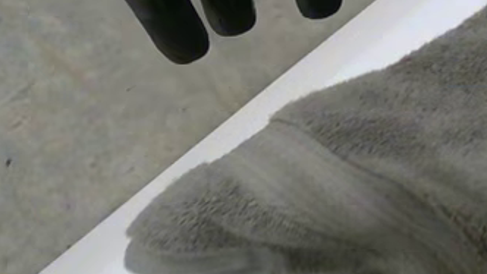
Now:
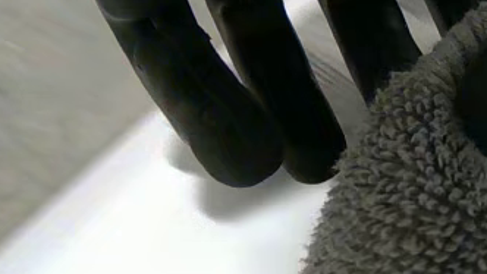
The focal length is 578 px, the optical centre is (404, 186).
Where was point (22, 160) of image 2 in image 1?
[25, 226]
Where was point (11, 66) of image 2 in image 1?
[22, 141]
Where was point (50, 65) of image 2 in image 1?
[58, 140]
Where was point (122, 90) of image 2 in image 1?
[123, 163]
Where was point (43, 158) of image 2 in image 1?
[44, 225]
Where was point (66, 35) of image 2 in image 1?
[75, 114]
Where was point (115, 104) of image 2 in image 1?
[115, 176]
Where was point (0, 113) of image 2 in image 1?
[9, 183]
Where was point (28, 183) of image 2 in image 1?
[29, 248]
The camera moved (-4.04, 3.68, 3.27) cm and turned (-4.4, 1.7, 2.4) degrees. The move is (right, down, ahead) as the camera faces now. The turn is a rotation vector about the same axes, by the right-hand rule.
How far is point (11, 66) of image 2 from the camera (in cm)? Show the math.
Same point in image 1: (22, 141)
Lens distortion: too large to triangulate
Estimated depth ~ 51.0 cm
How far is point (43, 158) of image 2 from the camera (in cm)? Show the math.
Same point in image 1: (44, 225)
Lens distortion: small
Corrected for the turn = (44, 225) rotated by (4.4, -1.7, -2.4) degrees = (22, 197)
Shift in y = 197 - 158 = 39 px
Pixels from centre = 197 - 186 = 11 px
Depth = (focal length * move down - pixels from centre * move ahead) / shift = (578 * 3.68 - 11 * 3.27) / 39 = (2127.04 - 35.97) / 39 = 2091.07 / 39 = 53.6 cm
